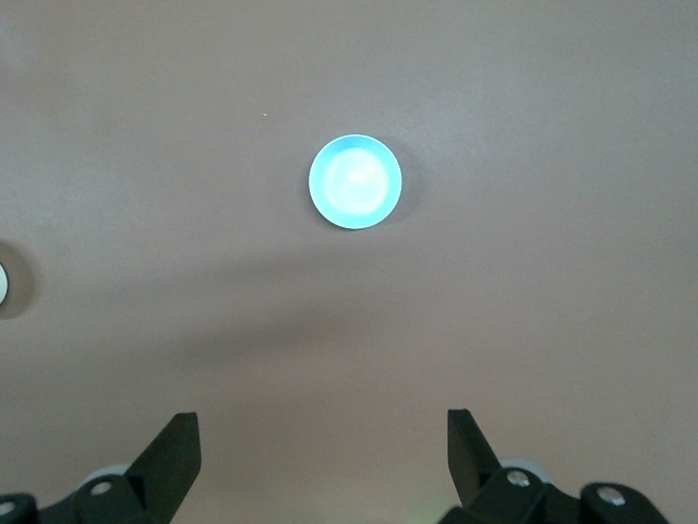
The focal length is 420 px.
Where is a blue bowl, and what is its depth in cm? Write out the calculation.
Position in the image: (354, 182)
Edge pixels: (355, 134), (355, 228)
Apparent size = 228 - 134 = 94 px
Physical size ≈ 12.3 cm
Depth = focal length × physical size / apparent size = 420 × 12.3 / 94 = 55.0 cm
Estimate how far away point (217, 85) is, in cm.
57.3
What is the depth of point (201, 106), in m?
0.578
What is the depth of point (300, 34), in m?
0.559
